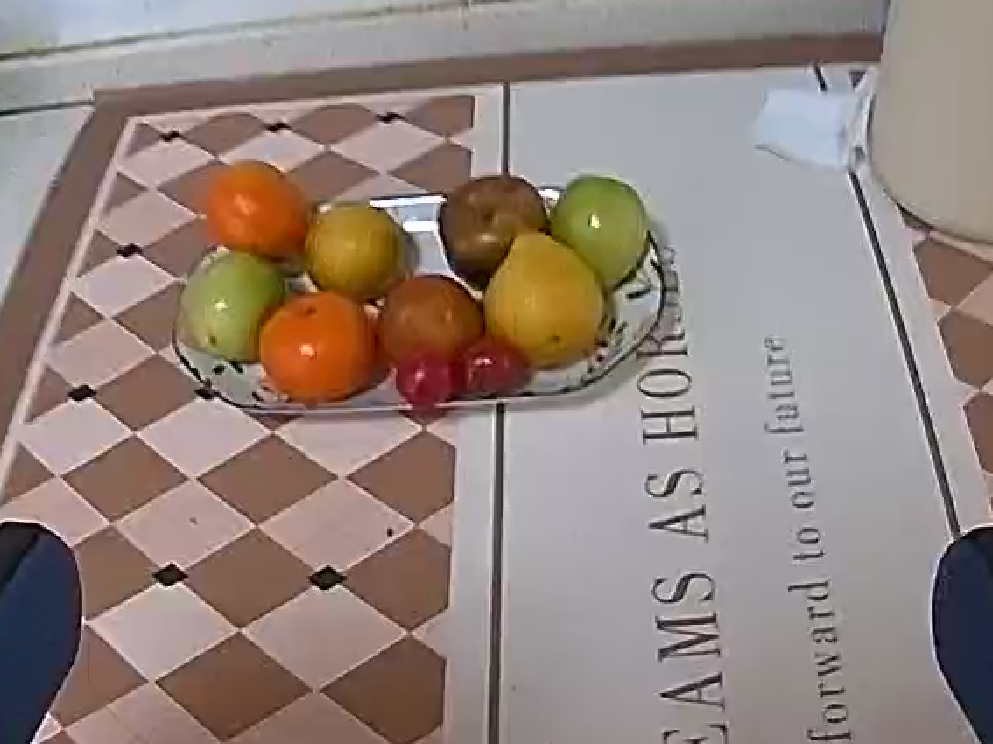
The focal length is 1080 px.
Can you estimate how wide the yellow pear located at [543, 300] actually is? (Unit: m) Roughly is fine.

Probably around 0.06m.

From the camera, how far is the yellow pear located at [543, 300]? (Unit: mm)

Roughly 544mm from the viewpoint.

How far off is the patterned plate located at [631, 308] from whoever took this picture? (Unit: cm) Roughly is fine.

About 59cm from the camera.

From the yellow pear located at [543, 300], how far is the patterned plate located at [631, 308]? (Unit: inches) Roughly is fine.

Roughly 3in.

